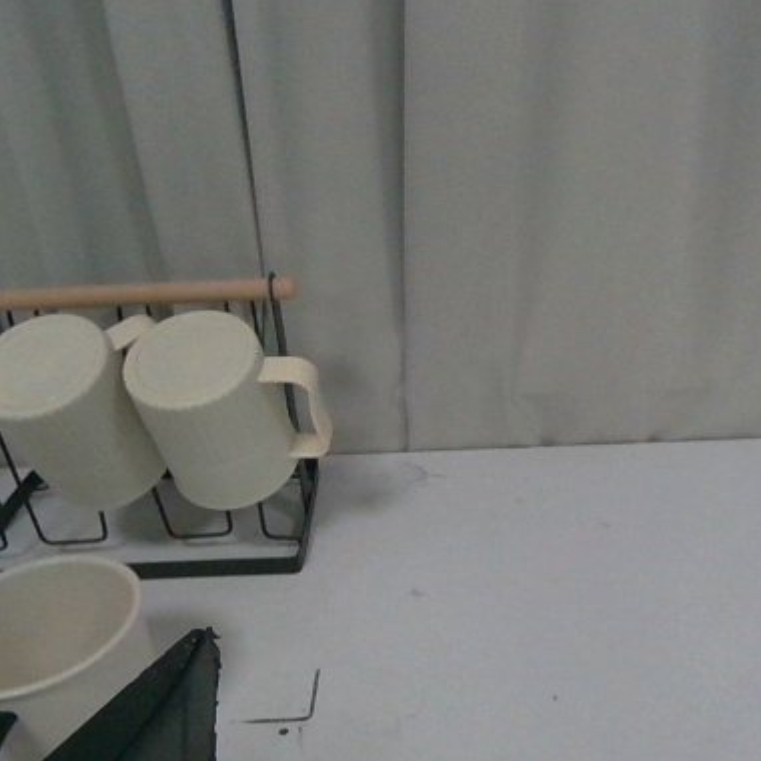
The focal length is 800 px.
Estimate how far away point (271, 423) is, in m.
0.461
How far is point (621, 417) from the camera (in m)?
0.640
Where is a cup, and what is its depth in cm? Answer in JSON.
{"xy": [203, 385], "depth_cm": 42.3}
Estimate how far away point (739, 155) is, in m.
0.504
